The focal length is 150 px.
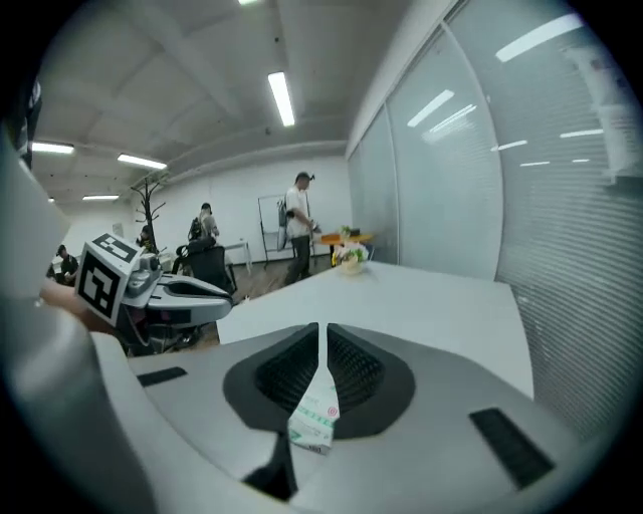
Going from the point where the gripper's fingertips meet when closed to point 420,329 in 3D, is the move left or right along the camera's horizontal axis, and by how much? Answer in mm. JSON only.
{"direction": "right", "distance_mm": 317}

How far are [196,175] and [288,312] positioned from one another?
19.068 ft

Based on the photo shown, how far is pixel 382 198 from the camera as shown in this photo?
1.963 meters

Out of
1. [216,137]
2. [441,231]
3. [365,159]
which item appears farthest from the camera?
[216,137]

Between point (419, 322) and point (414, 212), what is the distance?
120.2 centimetres

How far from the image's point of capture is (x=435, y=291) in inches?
23.51

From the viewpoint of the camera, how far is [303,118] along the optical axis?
2.855m

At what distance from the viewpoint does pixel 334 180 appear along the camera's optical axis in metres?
3.812

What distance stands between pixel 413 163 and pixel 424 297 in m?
1.237

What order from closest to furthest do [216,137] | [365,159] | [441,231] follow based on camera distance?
1. [441,231]
2. [365,159]
3. [216,137]

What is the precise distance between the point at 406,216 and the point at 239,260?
173.98 inches

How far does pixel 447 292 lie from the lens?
571mm

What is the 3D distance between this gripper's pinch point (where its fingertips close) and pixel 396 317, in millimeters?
497

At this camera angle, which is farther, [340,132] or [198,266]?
[340,132]

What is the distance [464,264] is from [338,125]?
13.399 ft

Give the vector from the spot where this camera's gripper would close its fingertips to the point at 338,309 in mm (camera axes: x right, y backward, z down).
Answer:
(65, -475, 173)

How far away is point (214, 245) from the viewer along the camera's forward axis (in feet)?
6.763

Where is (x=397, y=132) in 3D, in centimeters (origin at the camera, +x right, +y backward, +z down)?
(77.8, -126.1, -127.5)

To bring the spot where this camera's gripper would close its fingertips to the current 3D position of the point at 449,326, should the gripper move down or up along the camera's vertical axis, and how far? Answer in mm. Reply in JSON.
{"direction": "down", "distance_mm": 190}

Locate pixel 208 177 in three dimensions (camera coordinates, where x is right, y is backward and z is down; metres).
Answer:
(-3.598, -3.814, -2.374)

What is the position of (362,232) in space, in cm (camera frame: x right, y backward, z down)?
(82.9, -318.6, -43.9)

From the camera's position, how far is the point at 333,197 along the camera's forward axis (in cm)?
389.9

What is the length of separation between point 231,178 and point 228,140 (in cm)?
109.0

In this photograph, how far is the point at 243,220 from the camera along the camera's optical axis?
4.055 metres

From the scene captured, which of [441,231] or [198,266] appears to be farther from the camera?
[198,266]

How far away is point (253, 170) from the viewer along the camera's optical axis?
377.7cm

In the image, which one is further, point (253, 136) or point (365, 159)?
point (253, 136)
